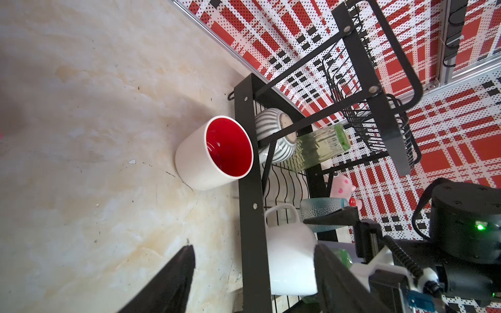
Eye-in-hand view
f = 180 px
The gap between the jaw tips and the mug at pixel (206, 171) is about 5.3 inches.
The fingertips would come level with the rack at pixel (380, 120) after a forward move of 4.8 inches.
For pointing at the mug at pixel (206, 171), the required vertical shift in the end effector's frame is down.
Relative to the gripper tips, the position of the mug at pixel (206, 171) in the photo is higher.
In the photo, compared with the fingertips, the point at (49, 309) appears lower.
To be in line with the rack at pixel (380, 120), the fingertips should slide 5.4 inches to the right.
